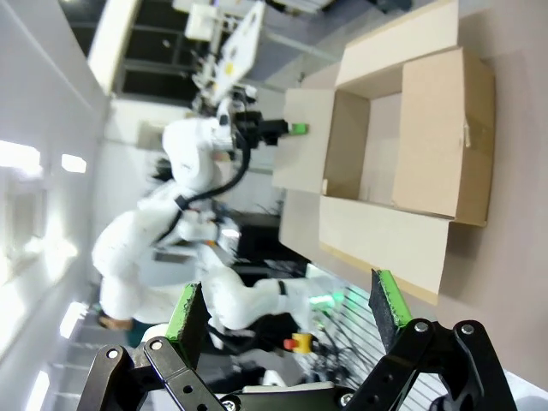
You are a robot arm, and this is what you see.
Prompt: please estimate depth for the box at x=402, y=145
I need it in metres. Round it.
Response: 0.5 meters

Prompt: Pick the farther one: the spot at x=54, y=110 or the spot at x=512, y=154.
Response: the spot at x=54, y=110

Prompt: What distance is the spot at x=121, y=175 from the camera at (metres)? Round it.
Response: 5.5 meters

Prompt: Please determine how far apart the spot at x=64, y=349 and the spot at x=121, y=175 are. I need it in metres. Round it.
Response: 3.5 meters

